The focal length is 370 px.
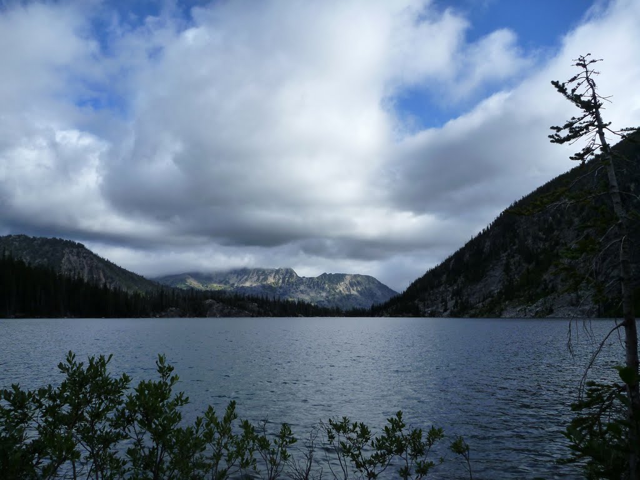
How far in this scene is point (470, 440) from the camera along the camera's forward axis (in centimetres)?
2569

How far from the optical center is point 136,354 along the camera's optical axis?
7031cm

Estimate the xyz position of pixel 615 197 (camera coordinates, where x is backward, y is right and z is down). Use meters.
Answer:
(-13.38, 10.58, -1.53)

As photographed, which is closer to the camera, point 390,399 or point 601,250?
point 601,250

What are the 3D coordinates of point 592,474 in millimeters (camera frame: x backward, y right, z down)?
(-9008, 6580, 5660)

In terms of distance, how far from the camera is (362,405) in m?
34.5

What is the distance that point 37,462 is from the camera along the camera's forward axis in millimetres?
9688

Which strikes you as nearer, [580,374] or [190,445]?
[190,445]

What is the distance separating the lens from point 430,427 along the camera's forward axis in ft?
91.9

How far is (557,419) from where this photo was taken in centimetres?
3044

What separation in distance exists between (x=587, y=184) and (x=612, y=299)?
15.0 ft

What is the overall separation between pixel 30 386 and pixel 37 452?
38134mm

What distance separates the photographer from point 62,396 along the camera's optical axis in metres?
11.2

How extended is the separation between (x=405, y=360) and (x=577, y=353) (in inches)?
1318

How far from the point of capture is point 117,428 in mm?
11945

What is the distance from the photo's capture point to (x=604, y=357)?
64.1 meters

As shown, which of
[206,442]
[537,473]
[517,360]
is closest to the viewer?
[206,442]

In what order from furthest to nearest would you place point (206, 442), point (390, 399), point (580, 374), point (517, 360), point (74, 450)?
point (517, 360) → point (580, 374) → point (390, 399) → point (206, 442) → point (74, 450)

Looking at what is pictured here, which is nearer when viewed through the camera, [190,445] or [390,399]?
[190,445]

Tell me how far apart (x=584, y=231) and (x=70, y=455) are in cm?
1813

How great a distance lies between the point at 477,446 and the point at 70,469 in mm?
24970

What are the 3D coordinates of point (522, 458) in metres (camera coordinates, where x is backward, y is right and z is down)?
(-22.62, 12.25, 13.23)

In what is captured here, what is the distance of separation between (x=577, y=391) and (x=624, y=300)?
114ft
